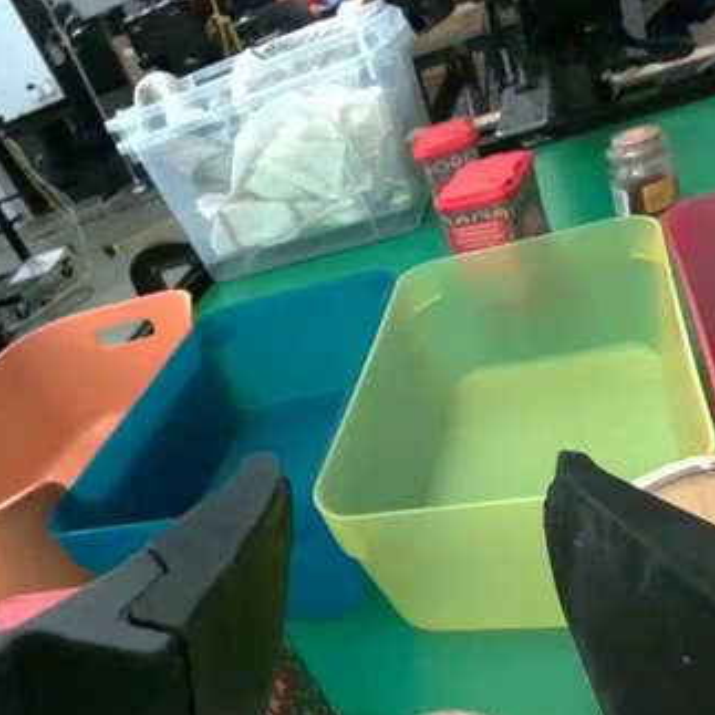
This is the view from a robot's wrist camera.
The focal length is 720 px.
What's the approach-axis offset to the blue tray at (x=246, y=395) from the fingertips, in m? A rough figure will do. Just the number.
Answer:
0.35
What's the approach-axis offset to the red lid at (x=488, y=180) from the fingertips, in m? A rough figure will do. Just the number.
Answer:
0.38
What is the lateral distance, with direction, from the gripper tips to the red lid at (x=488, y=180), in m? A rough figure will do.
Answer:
0.08 to the right
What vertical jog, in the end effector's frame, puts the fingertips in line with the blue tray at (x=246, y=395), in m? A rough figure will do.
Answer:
0.12 down
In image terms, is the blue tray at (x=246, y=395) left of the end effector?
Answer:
Yep.
